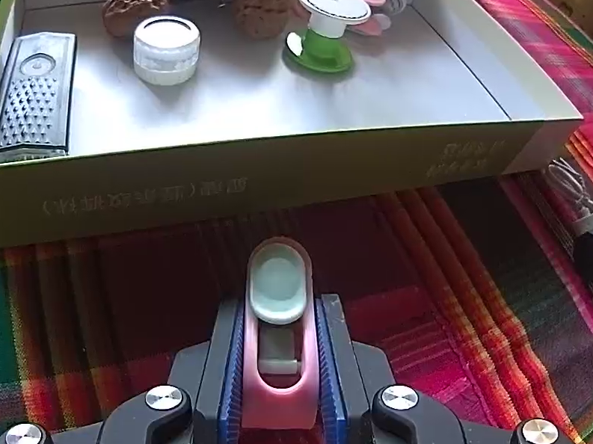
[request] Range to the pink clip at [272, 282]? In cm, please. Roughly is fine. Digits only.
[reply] 12
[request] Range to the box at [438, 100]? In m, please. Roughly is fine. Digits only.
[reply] 0.22
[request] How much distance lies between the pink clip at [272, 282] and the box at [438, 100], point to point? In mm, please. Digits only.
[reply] 147
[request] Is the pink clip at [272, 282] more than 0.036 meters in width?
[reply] no
